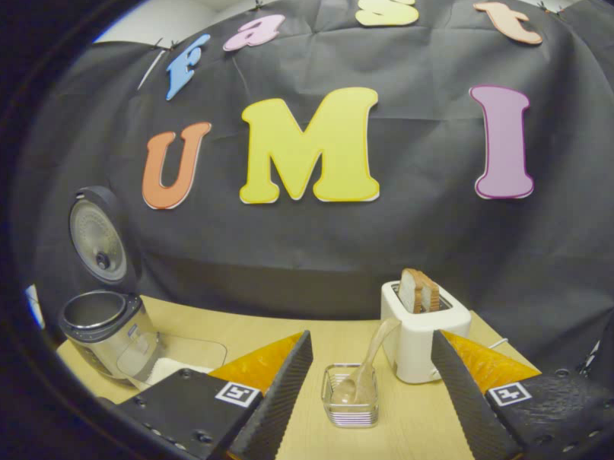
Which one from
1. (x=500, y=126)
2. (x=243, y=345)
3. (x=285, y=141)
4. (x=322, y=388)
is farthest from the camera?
(x=285, y=141)

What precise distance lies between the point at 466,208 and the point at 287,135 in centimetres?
45.4

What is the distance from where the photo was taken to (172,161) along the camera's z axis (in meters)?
0.734

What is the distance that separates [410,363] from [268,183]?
0.533m

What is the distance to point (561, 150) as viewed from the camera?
33.0cm

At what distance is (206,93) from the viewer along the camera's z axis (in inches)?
27.29

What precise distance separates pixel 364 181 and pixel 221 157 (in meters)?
0.413

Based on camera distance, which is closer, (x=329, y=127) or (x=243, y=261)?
(x=329, y=127)

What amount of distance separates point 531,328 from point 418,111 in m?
0.700

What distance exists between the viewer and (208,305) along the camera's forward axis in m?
0.735

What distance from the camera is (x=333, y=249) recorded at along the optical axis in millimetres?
565

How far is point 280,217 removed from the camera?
0.603m

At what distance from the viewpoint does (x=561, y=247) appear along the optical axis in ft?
1.218

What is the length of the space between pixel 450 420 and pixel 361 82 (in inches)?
31.24

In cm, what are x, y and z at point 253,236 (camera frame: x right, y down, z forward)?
(-13.7, 1.5, 63.2)

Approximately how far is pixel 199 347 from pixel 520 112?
97.0 cm

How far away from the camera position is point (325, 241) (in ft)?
1.867

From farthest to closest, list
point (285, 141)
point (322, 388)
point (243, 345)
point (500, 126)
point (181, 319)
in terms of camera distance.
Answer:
point (181, 319) → point (285, 141) → point (243, 345) → point (500, 126) → point (322, 388)

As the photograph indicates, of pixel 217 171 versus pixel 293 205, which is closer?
pixel 293 205

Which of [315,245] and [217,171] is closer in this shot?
[315,245]

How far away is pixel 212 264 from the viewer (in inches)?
26.88

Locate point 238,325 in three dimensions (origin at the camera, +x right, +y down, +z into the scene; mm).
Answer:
(-202, 285, 627)

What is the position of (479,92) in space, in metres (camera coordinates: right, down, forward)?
(0.342, -0.356, 0.369)
